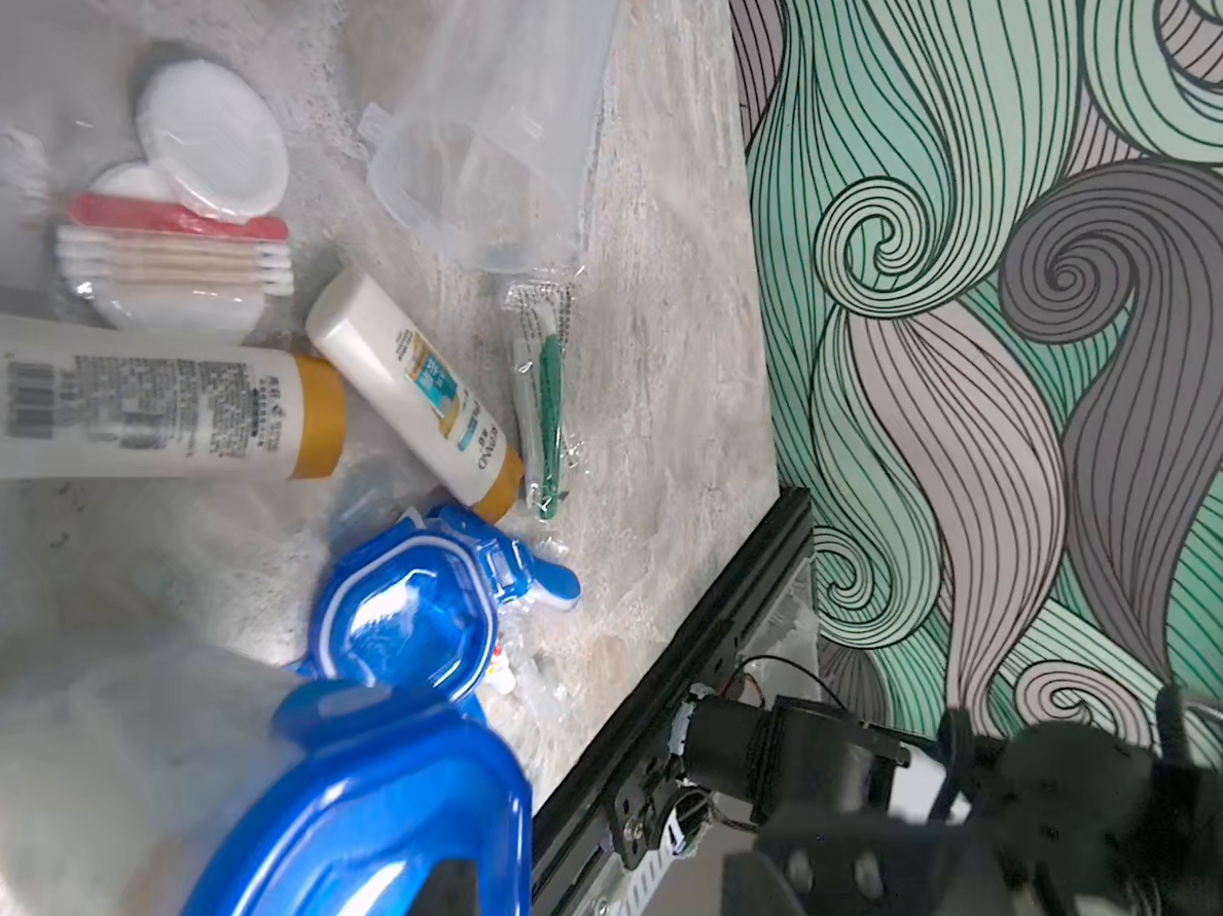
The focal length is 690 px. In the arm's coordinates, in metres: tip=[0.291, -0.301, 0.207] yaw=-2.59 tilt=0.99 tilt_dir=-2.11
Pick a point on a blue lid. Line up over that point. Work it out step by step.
Blue lid: at (350, 903)
Where the gripper would land: (359, 767)
Offset right in the picture ≈ -0.003 m
Offset up in the picture ≈ -0.023 m
Picture right, in the arm's axes = (cos(yaw), sin(yaw)) = (cos(-2.59), sin(-2.59)) = (-0.852, -0.524)
Picture up, in the arm's axes = (-sin(yaw), cos(yaw)) = (0.524, -0.852)
Move = offset right * picture right + offset up * picture up = -0.003 * (-0.852, -0.524) + (-0.023) * (0.524, -0.852) = (-0.009, 0.021) m
Target = tip + move = (0.291, -0.301) + (-0.009, 0.021) = (0.282, -0.280) m
Distance to move = sqrt((-0.009)^2 + 0.021^2) = 0.023 m
Lined up to begin with (within 0.02 m)? 0.023 >= 0.02, so no
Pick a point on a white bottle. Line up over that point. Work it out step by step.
White bottle: at (95, 407)
Where the gripper would land: (359, 767)
Offset right in the picture ≈ -0.002 m
Offset up in the picture ≈ 0.065 m
Picture right, in the arm's axes = (cos(yaw), sin(yaw)) = (cos(-2.59), sin(-2.59)) = (-0.852, -0.524)
Picture up, in the arm's axes = (-sin(yaw), cos(yaw)) = (0.524, -0.852)
Move = offset right * picture right + offset up * picture up = -0.002 * (-0.852, -0.524) + 0.065 * (0.524, -0.852) = (0.036, -0.054) m
Target = tip + move = (0.291, -0.301) + (0.036, -0.054) = (0.327, -0.355) m
Distance to move = sqrt(0.036^2 + (-0.054)^2) = 0.065 m
Lined up to begin with (within 0.02 m)? 0.065 >= 0.02, so no
